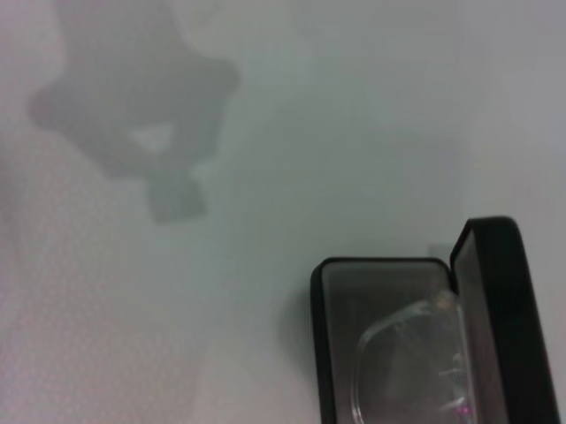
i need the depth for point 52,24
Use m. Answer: 0.264 m.
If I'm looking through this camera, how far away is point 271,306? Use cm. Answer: The camera is 24.3 cm from point 271,306.
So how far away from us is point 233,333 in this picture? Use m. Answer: 0.234 m.
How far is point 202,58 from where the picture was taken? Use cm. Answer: Its depth is about 28.0 cm.
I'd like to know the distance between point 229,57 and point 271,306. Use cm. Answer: 13.4 cm
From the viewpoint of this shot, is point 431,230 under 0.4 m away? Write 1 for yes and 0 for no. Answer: 1
